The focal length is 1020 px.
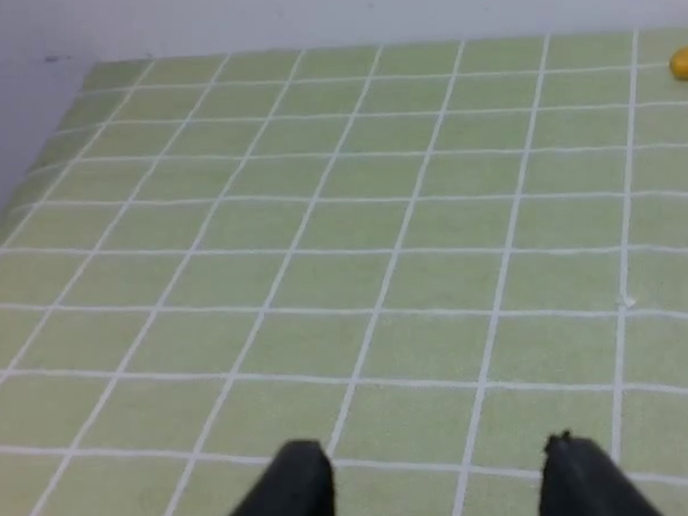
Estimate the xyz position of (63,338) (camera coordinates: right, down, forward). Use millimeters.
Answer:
(-109, 31, 409)

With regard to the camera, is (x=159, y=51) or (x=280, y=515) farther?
(x=159, y=51)

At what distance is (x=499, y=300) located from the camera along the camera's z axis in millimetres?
379

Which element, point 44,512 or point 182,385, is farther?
point 182,385

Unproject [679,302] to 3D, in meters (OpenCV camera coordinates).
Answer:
(0.120, 0.016, 0.359)

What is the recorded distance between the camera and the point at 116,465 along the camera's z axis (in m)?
0.348

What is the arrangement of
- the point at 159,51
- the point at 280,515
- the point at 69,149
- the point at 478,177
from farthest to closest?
the point at 159,51, the point at 69,149, the point at 478,177, the point at 280,515

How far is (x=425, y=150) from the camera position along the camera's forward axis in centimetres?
47.5

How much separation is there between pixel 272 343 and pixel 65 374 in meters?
0.078

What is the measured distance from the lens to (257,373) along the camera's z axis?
372 mm

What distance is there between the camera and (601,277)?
14.87 inches

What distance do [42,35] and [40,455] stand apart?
335 mm

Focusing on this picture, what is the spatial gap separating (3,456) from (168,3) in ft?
1.022

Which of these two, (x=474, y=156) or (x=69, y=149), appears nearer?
(x=474, y=156)

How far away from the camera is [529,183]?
1.438 ft

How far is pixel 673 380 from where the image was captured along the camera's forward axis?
1.082 feet

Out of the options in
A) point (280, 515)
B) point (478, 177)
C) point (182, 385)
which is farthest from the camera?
point (478, 177)

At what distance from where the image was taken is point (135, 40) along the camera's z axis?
60.9cm

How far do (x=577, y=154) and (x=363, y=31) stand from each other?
17.6 cm

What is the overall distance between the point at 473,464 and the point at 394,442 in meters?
0.028

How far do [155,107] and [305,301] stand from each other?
0.685 ft

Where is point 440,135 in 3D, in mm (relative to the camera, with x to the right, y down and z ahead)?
(46, -58, 484)

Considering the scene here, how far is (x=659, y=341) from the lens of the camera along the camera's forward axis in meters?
0.346
